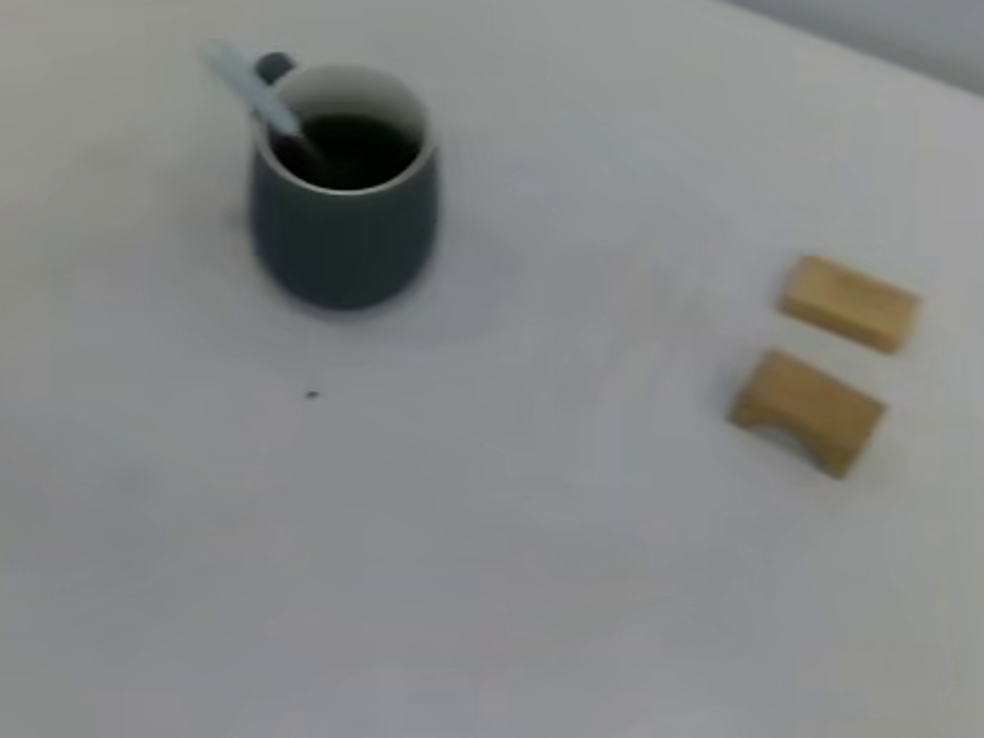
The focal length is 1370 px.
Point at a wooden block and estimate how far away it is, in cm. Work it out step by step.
Position in the image: (797, 397)
Opposite edges: (750, 382), (866, 443)
Apparent span = sqrt((866 - 750)^2 + (443 - 382)^2) = 131 px
Real span: about 5.8 cm
Distance = focal length * real span / apparent span = 1370 * 5.8 / 131 = 60.7 cm
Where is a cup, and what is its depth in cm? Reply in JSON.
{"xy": [344, 247], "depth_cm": 62.7}
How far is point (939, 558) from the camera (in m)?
0.627
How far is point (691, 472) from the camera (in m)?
0.643
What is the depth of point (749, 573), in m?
0.621
